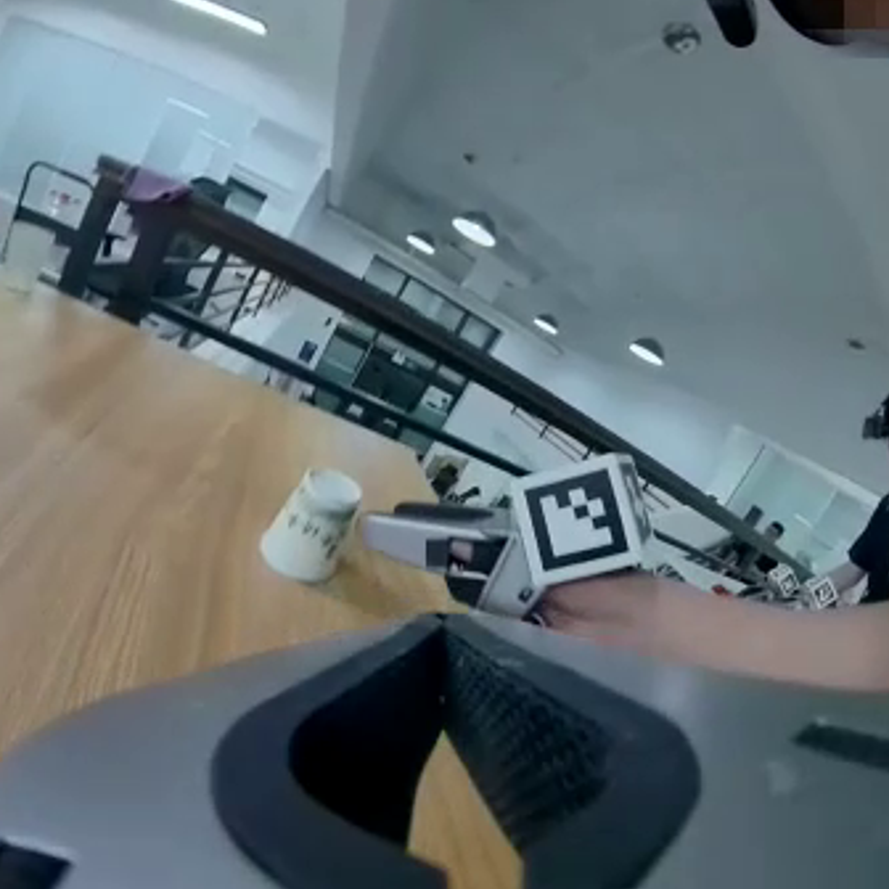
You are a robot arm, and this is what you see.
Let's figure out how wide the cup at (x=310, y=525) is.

~5.9 centimeters

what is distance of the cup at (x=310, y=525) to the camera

~33.3 centimeters

